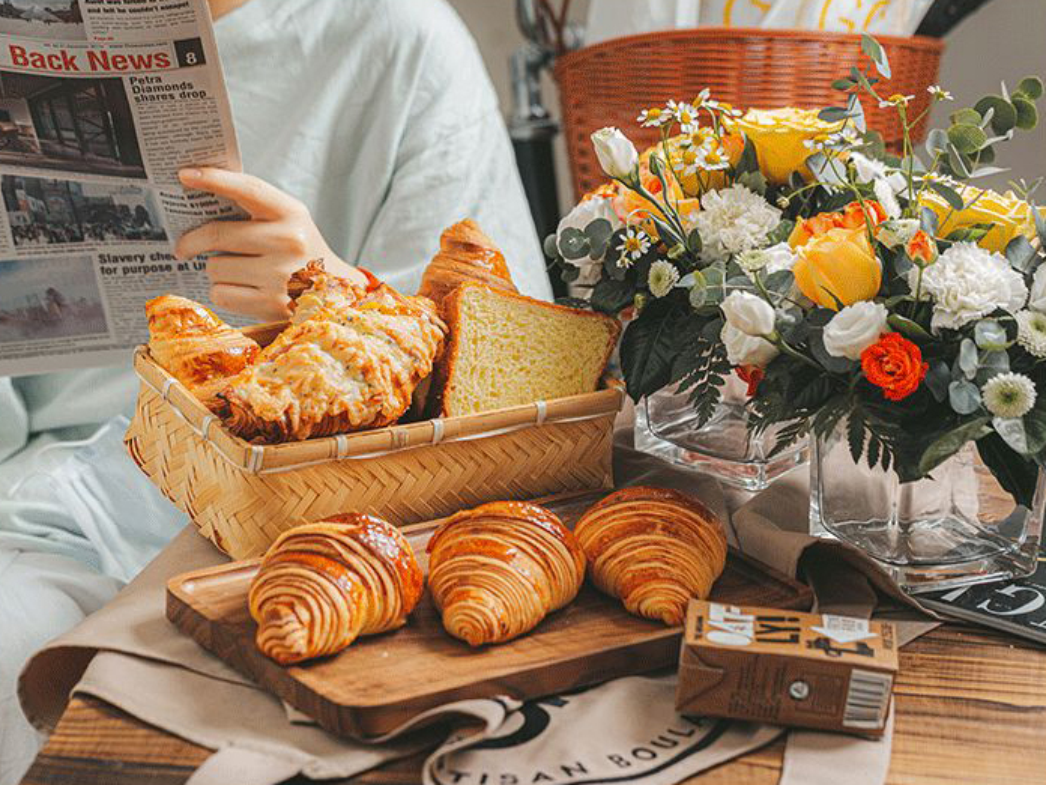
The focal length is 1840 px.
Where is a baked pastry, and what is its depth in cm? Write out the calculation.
Pixel: (335, 361)
Endpoints: (227, 426), (433, 304)
Span in the image = √((433 − 227)² + (426 − 304)²) = 239 px
Physical span ≈ 15.6 cm
Depth = focal length × physical span / span in the image = 1840 × 15.6 / 239 = 120.1 cm
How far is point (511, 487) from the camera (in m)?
1.277
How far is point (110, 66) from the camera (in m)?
1.406
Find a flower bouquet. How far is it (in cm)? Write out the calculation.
Pixel: (839, 307)
Endpoints: (640, 118), (1042, 506)
Span in the image = √((1042 − 640)² + (506 − 118)²) = 559 px
Physical span ≈ 36.2 cm
Depth = focal length × physical span / span in the image = 1840 × 36.2 / 559 = 119.2 cm
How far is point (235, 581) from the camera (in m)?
1.152
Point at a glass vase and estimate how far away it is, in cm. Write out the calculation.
Pixel: (925, 518)
Endpoints: (810, 487), (1039, 545)
Span in the image = √((1039 − 810)² + (545 − 487)²) = 236 px
Physical span ≈ 15.5 cm
Depth = focal length × physical span / span in the image = 1840 × 15.5 / 236 = 120.8 cm
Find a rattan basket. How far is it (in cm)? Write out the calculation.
Pixel: (361, 460)
Endpoints: (140, 465), (609, 456)
Span in the image = √((609 − 140)² + (465 − 456)²) = 469 px
Physical span ≈ 31.5 cm
Depth = focal length × physical span / span in the image = 1840 × 31.5 / 469 = 123.6 cm
